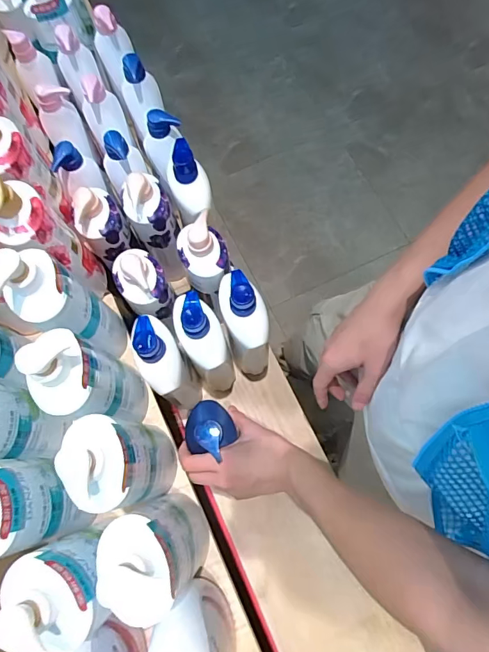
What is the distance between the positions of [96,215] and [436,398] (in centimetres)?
52.5

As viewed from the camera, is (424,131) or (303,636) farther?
(424,131)

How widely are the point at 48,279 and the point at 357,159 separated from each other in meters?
1.642

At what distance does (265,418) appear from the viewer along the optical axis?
2.432 ft

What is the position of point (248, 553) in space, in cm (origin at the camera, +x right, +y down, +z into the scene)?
(0.6, 36.6, 67.8)

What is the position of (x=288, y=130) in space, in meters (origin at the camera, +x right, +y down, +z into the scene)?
(0.191, -0.838, 1.804)

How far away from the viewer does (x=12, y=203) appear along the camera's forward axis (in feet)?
1.564

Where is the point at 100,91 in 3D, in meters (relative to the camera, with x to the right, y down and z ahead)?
(-0.249, -0.406, 0.729)

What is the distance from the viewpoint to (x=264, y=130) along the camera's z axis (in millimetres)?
1817

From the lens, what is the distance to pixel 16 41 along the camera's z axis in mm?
752

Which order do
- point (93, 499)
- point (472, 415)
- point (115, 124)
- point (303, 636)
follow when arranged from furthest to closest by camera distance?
1. point (115, 124)
2. point (303, 636)
3. point (93, 499)
4. point (472, 415)

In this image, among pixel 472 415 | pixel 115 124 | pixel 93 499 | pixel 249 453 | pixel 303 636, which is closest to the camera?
pixel 472 415

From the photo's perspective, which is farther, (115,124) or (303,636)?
(115,124)

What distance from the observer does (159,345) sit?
21.49 inches

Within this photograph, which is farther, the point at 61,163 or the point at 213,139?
the point at 213,139

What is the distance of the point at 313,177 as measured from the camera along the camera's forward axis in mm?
1766

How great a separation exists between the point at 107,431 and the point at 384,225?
5.212 ft

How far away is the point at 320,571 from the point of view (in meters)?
0.677

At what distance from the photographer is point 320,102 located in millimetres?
1860

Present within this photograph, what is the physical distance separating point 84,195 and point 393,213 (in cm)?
144.2

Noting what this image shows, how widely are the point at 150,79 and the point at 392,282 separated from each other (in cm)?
58.4

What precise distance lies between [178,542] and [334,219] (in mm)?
1538

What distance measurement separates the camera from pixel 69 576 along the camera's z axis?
0.369 m
